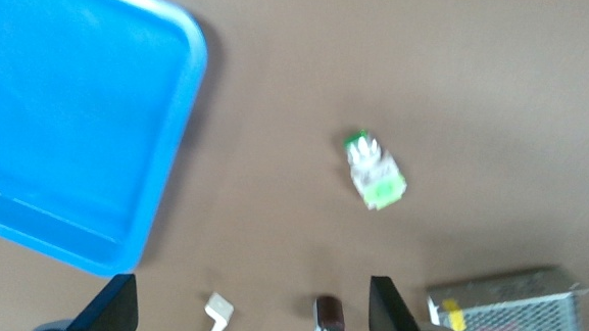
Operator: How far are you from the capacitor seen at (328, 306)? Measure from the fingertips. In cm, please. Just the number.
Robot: 25
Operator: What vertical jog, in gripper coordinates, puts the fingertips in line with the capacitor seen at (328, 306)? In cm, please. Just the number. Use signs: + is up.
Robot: -11
